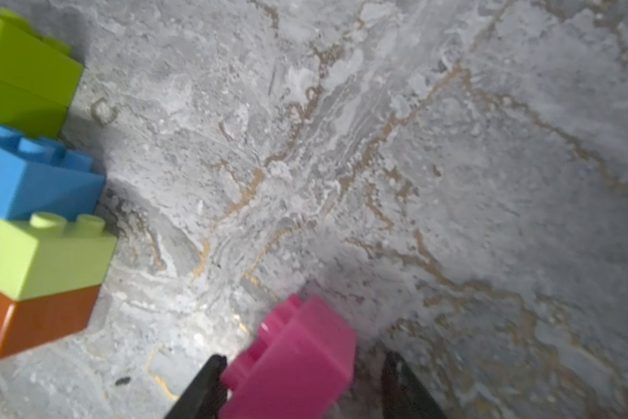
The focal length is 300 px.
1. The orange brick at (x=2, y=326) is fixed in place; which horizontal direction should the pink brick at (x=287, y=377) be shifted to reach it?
Left
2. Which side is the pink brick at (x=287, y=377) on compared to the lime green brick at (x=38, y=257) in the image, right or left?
Right
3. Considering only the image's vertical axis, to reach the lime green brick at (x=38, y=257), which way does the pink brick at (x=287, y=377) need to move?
Up
